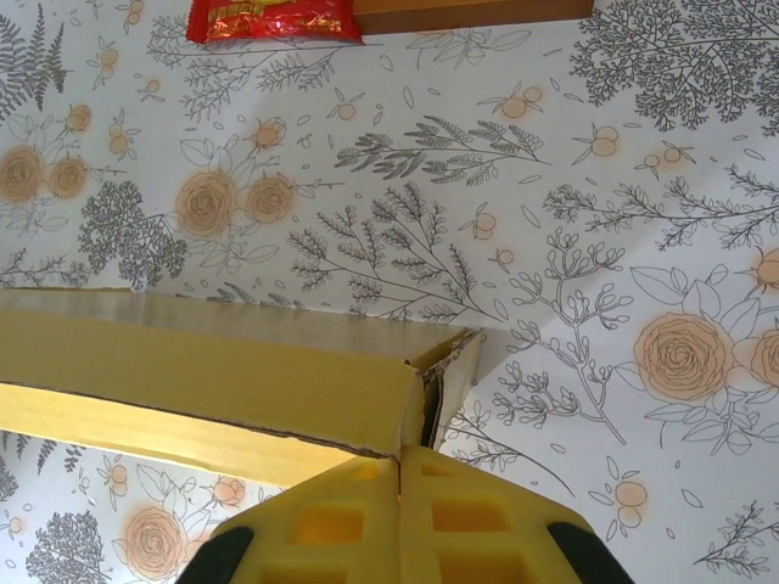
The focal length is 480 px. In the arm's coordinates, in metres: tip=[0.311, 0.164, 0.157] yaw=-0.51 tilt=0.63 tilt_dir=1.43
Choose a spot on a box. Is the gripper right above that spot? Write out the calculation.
Box: at (380, 17)
Spot straight below the gripper: (469, 404)
Offset right in the image: about -0.036 m
Offset up in the image: about 0.200 m
Image right, in the arm's axes = (cos(yaw), sin(yaw)) = (cos(-0.51), sin(-0.51)) = (0.873, -0.488)
Image up, in the arm's axes = (-sin(yaw), cos(yaw)) = (0.488, 0.873)
Move = offset right * image right + offset up * image up = -0.036 * (0.873, -0.488) + 0.200 * (0.488, 0.873) = (0.066, 0.192) m
New position = tip + move = (0.311, 0.164) + (0.066, 0.192) = (0.377, 0.356) m
Length of the move = sqrt(0.066^2 + 0.192^2) = 0.203 m
Lined up (within 0.02 m)? 0.203 >= 0.02, so no
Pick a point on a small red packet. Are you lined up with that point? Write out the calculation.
Small red packet: at (214, 18)
Spot straight below the gripper: (469, 404)
Offset right in the image: about -0.135 m
Offset up in the image: about 0.218 m
Image right, in the arm's axes = (cos(yaw), sin(yaw)) = (cos(-0.51), sin(-0.51)) = (0.873, -0.488)
Image up, in the arm's axes = (-sin(yaw), cos(yaw)) = (0.488, 0.873)
Move = offset right * image right + offset up * image up = -0.135 * (0.873, -0.488) + 0.218 * (0.488, 0.873) = (-0.011, 0.256) m
New position = tip + move = (0.311, 0.164) + (-0.011, 0.256) = (0.300, 0.420) m
Length of the move = sqrt((-0.011)^2 + 0.256^2) = 0.256 m
Lined up (within 0.02 m)? 0.256 >= 0.02, so no
